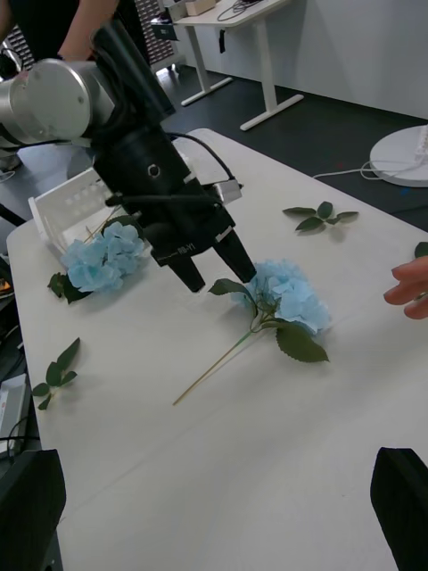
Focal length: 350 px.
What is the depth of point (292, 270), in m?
0.534
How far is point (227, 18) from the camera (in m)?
2.331
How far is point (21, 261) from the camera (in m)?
0.939
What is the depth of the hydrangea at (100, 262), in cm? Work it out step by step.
True span ≈ 16.9 cm
Edges: (68, 277), (143, 243)
Apparent span = √((143 - 68)² + (277 - 243)²) = 82 px
Depth = focal length · true span / apparent span = 350 · 16.9 / 82 = 72.1 cm
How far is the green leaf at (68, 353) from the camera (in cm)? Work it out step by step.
True span ≈ 6.4 cm
Edges: (59, 367), (79, 338)
Apparent span = √((79 - 59)² + (367 - 338)²) = 35 px
Depth = focal length · true span / apparent span = 350 · 6.4 / 35 = 64.0 cm
